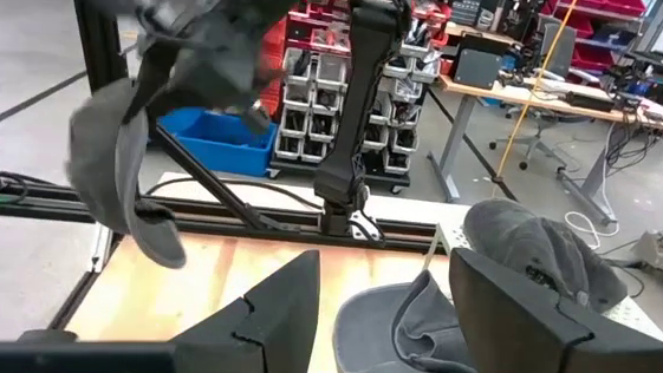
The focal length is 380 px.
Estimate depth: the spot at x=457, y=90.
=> The depth is 213.8 centimetres.
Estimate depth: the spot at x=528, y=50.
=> The depth is 260.3 centimetres.
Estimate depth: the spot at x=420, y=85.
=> The depth is 217.6 centimetres.
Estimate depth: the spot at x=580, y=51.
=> The depth is 449.2 centimetres.
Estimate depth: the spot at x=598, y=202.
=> The depth is 272.8 centimetres.
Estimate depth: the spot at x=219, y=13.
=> The depth is 31.2 centimetres.
